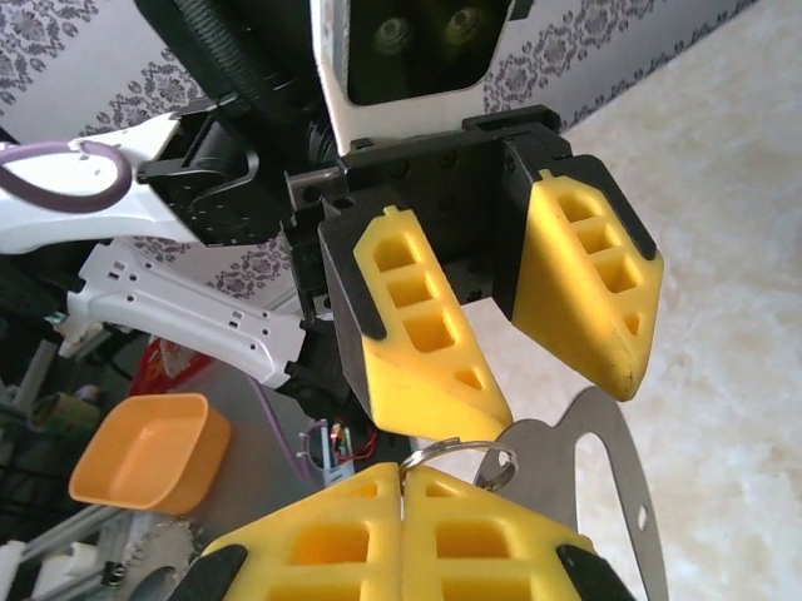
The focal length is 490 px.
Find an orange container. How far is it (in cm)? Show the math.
Position in the image: (152, 457)
Edge pixels: (142, 509), (159, 395)
Apparent span = √((159 − 142)² + (509 − 395)²) = 115 px
Actual span ≈ 16.6 cm
Distance = focal length × actual span ÷ apparent span = 490 × 16.6 ÷ 115 = 70.7 cm
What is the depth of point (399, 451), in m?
0.53
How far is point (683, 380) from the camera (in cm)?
40.8
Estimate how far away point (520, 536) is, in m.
0.07
